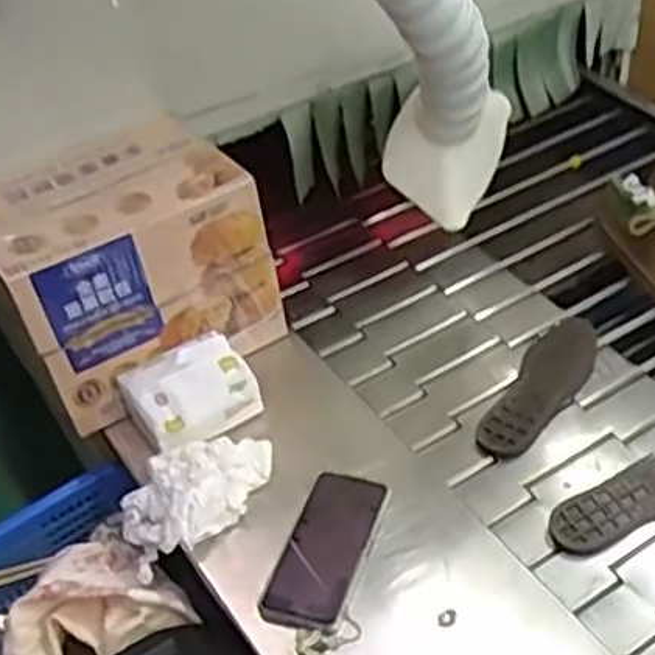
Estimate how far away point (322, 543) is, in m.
0.867
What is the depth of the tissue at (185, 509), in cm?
90.7
